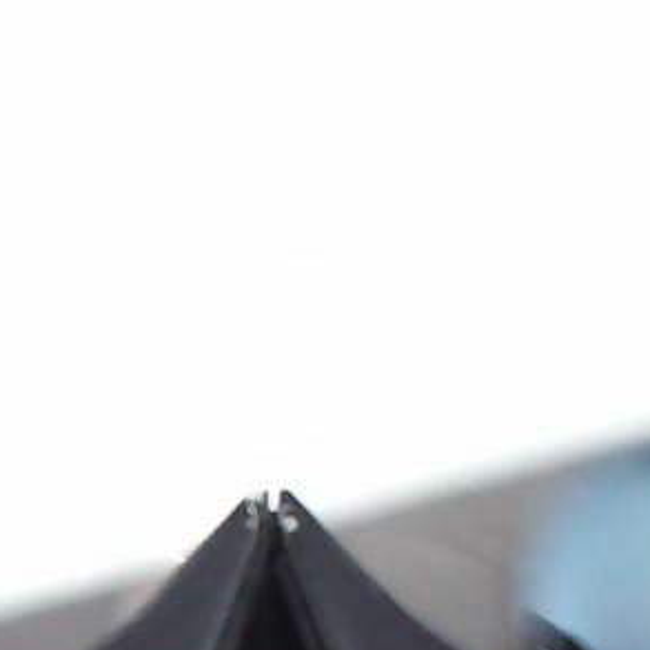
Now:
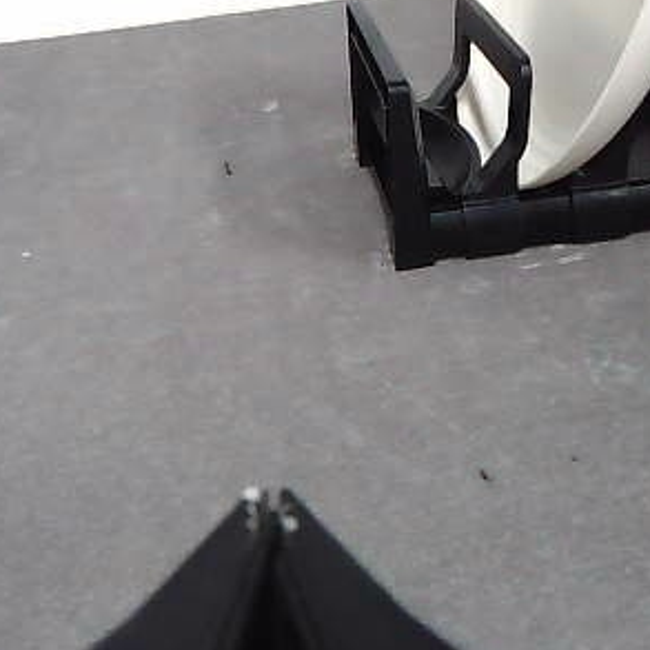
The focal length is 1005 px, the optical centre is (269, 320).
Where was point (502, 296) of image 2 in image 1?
out of view
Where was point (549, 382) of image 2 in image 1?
out of view
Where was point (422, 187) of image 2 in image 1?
out of view
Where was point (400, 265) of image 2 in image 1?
out of view
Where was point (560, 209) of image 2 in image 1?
out of view
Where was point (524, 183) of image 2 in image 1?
out of view
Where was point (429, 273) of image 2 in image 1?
out of view
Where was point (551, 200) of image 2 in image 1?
out of view
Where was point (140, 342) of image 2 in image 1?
out of view
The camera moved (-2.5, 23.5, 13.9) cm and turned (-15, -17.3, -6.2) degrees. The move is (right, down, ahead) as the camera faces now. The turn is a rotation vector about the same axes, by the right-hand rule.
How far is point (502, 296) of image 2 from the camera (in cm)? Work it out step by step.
Same point in image 1: out of view, so can't triangulate
Estimated depth ≈ 38.6 cm
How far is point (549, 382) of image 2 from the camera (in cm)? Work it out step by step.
Same point in image 1: out of view, so can't triangulate
Estimated depth ≈ 33.9 cm
